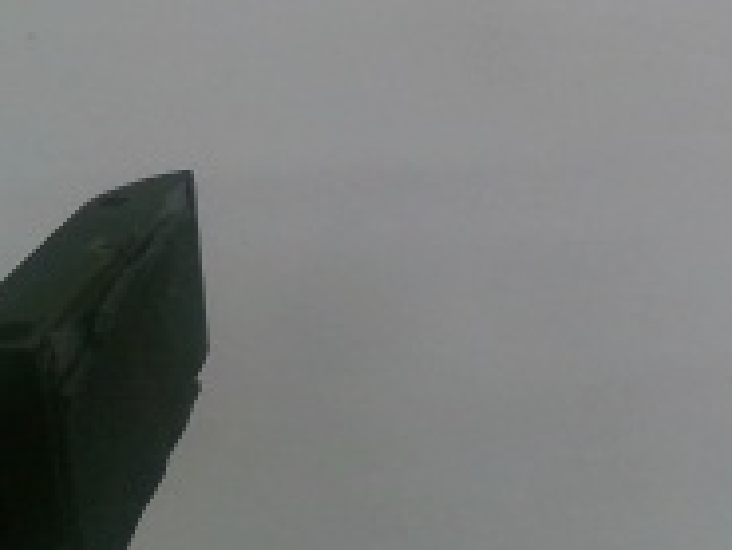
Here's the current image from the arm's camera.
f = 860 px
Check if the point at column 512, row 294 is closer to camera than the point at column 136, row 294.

no

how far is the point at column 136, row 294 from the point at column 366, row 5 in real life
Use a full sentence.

The direct distance between the point at column 366, row 5 and the point at column 136, row 294 works out to 18.3 cm.

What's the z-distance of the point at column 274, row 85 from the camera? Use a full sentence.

The estimated depth of the point at column 274, row 85 from the camera is 22.3 cm.

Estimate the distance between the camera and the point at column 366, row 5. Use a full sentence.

The camera sees the point at column 366, row 5 at a depth of 24.4 cm.

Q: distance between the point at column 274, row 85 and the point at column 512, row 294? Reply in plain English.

Straight-line distance, the point at column 274, row 85 to the point at column 512, row 294: 8.4 cm.

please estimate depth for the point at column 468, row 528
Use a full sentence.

In camera coordinates, the point at column 468, row 528 has a depth of 16.0 cm.

